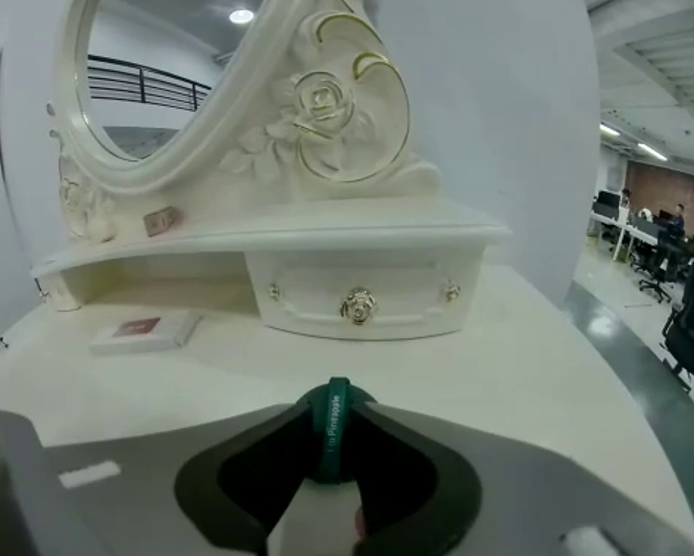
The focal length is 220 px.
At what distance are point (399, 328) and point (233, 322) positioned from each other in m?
0.153

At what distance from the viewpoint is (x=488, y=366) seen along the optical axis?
134 mm

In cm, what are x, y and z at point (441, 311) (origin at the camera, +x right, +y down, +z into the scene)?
(6.9, 2.3, 15.4)

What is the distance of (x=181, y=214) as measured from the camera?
25.6 centimetres

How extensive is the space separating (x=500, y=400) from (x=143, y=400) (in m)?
0.241

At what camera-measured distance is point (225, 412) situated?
0.363ft

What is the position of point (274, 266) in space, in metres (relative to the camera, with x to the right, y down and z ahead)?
(-0.051, -0.008, 0.150)

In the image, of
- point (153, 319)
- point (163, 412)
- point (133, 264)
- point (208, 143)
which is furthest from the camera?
point (133, 264)

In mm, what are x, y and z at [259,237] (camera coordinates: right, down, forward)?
(-53, -25, 128)

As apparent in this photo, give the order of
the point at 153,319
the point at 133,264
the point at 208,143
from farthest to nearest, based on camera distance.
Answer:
the point at 133,264 → the point at 208,143 → the point at 153,319

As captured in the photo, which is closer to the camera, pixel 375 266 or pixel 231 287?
pixel 375 266

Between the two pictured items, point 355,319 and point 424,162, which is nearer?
point 355,319

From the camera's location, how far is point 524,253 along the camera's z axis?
28.0 cm

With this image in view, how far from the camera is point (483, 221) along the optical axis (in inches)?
5.13

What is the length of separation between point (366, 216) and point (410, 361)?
0.340 ft

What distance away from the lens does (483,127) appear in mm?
216

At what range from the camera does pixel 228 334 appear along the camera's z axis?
0.179 m

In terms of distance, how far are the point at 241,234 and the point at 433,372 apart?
15.4 centimetres

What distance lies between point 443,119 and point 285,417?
0.315 metres

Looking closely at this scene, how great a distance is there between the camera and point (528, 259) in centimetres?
28.4

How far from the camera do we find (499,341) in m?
0.155

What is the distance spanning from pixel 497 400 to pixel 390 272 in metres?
0.104
